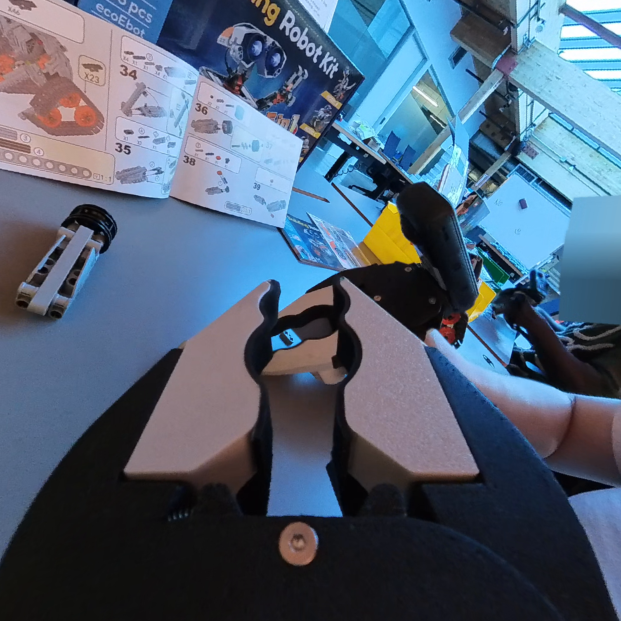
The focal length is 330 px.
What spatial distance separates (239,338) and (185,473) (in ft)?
0.137

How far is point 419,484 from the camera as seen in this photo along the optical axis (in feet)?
0.205

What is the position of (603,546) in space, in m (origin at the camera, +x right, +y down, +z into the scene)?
(0.227, 0.183, 0.258)

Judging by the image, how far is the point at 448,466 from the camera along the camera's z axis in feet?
0.212

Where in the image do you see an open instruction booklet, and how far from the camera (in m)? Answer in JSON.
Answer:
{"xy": [84, 109], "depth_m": 0.266}

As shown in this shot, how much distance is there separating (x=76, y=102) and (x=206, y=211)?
0.158 metres

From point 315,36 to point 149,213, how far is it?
26.7cm

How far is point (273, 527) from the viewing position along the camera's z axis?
52mm

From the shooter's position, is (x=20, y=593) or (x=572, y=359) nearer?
(x=20, y=593)

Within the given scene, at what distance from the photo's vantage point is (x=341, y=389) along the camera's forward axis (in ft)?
0.271

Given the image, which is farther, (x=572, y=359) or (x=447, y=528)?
(x=572, y=359)

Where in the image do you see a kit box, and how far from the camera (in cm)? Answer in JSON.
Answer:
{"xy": [234, 1], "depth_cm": 30.3}

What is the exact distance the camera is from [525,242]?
11.783ft

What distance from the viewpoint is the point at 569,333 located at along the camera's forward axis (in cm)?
108.3

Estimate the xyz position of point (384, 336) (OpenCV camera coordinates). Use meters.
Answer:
(0.022, 0.008, 0.099)

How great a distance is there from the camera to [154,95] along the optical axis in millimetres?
293

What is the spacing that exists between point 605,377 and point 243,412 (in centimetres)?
118.9

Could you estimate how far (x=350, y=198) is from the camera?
1077 millimetres
